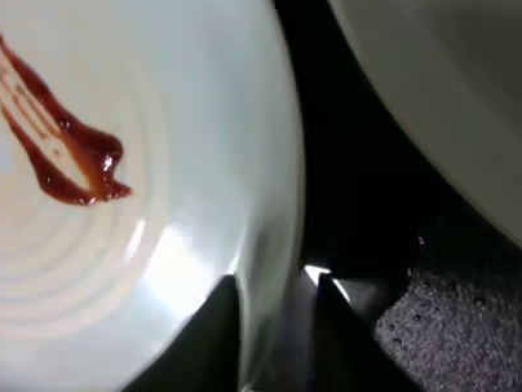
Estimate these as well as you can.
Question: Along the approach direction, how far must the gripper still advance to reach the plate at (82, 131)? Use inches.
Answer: It's 1.1 inches.

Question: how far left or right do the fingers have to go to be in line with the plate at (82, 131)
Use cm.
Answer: Should be 4.8 centimetres left.

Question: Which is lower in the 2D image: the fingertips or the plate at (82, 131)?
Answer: In the 2D image, the fingertips appear lower than the plate at (82, 131).

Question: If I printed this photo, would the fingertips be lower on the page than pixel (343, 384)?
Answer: No.

